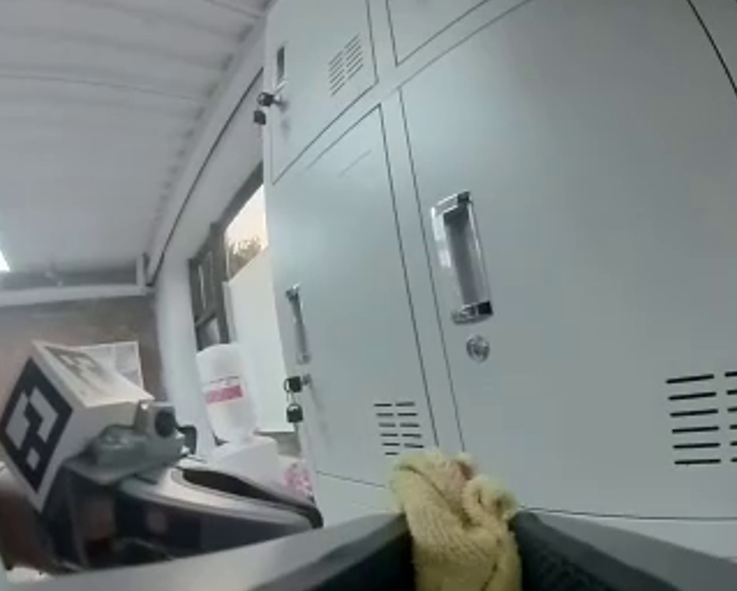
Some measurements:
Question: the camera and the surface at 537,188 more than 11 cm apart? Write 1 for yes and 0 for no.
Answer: 1

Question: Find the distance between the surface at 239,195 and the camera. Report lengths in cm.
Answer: 293.2 cm

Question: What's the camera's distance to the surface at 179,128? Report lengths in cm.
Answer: 244.4 cm

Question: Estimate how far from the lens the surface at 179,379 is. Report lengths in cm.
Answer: 381.9 cm

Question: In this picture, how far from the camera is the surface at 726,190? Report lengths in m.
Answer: 0.134 m

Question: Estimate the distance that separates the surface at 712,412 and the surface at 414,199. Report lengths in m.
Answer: 0.299 m

